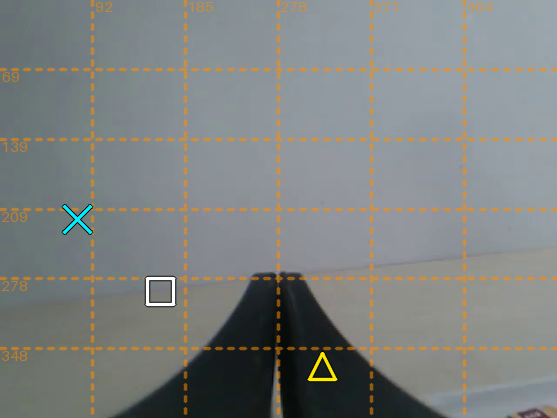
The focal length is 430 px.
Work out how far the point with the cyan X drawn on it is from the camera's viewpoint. Approximately 62.2 cm.
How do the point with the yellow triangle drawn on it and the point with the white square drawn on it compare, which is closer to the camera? The point with the yellow triangle drawn on it.
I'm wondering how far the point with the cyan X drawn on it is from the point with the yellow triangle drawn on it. Approximately 62.4 cm.
